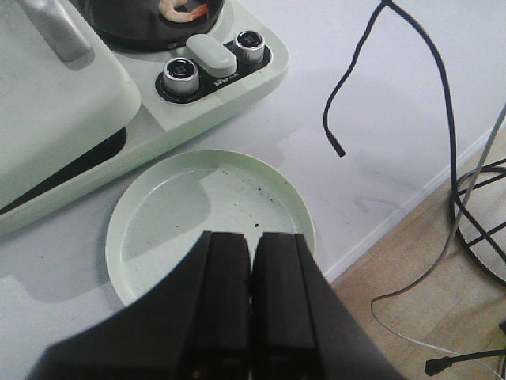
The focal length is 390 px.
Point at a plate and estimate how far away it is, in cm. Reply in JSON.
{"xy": [194, 193], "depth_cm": 38.8}
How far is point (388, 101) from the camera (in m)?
0.49
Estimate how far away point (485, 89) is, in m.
0.53
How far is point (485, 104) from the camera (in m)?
0.51
